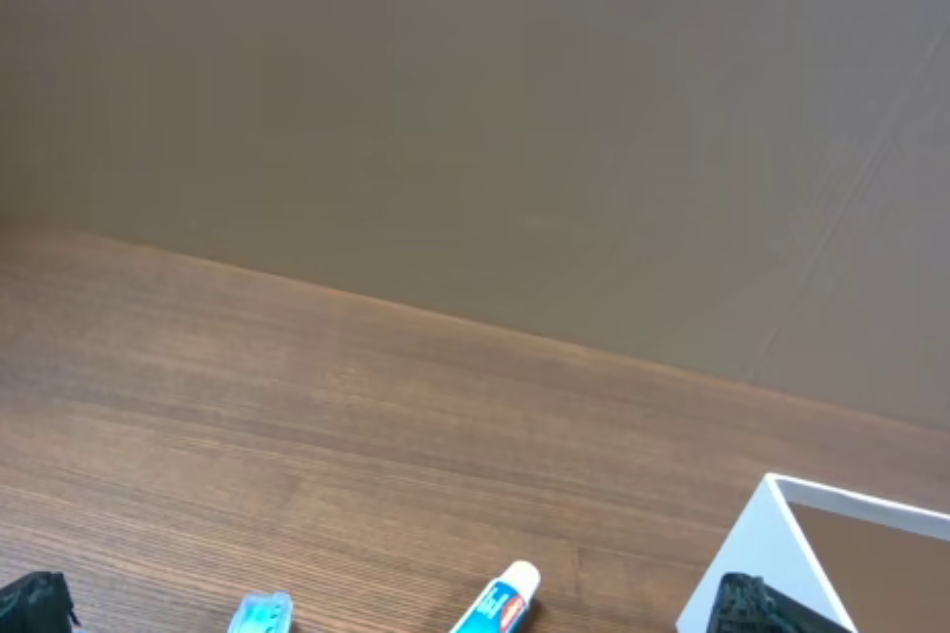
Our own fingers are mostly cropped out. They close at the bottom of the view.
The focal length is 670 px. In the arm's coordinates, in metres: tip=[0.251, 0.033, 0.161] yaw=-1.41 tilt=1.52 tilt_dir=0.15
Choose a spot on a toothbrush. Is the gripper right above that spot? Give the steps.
Toothbrush: pixel (263, 617)
Where the gripper would land: below the image
Gap right in the image ≈ -0.025 m
Gap up in the image ≈ 0.126 m
Image right, in the arm's axes = (cos(yaw), sin(yaw)) = (cos(-1.41), sin(-1.41)) = (0.160, -0.987)
Image up, in the arm's axes = (-sin(yaw), cos(yaw)) = (0.987, 0.160)
Move = gap right · image right + gap up · image up = -0.025 · (0.160, -0.987) + 0.126 · (0.987, 0.160) = (0.120, 0.045) m
New position = tip + move = (0.251, 0.033) + (0.120, 0.045) = (0.371, 0.078) m
Distance to move = √(0.120² + 0.045²) = 0.128 m
Lined up (within 0.02 m)? 0.128 ≥ 0.02, so no
